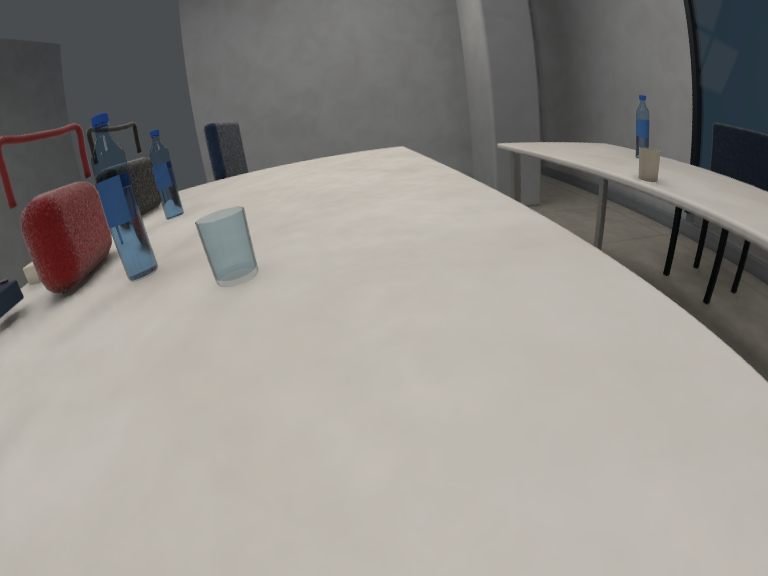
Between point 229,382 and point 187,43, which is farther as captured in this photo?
point 187,43

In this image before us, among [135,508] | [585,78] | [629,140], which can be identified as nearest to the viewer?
[135,508]

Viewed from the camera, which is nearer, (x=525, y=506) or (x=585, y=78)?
(x=525, y=506)

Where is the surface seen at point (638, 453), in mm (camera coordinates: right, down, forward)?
(149, 97, 147)

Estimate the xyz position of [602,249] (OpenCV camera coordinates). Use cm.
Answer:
(151.9, -26.8, 205.7)

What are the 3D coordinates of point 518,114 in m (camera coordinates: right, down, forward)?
(1.181, -1.523, 2.607)

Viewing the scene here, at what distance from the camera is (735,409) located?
0.14m

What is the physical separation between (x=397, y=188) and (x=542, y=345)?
0.63 meters

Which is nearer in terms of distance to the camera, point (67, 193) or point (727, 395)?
point (727, 395)

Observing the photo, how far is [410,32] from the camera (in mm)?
3475

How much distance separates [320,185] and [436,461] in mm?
930

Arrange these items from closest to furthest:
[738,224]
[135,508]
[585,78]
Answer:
[135,508]
[738,224]
[585,78]

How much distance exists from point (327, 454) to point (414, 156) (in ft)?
4.36

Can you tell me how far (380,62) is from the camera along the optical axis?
3638 millimetres

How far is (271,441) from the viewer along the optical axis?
0.20m

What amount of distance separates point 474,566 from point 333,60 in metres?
4.57

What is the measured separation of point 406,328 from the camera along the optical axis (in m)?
0.30

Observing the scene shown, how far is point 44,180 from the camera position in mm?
3363

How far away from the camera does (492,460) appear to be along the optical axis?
0.558 feet

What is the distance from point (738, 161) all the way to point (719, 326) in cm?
101.1

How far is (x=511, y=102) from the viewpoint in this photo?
100.52 inches

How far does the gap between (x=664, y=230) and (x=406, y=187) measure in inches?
109.53

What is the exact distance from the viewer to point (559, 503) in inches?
5.38
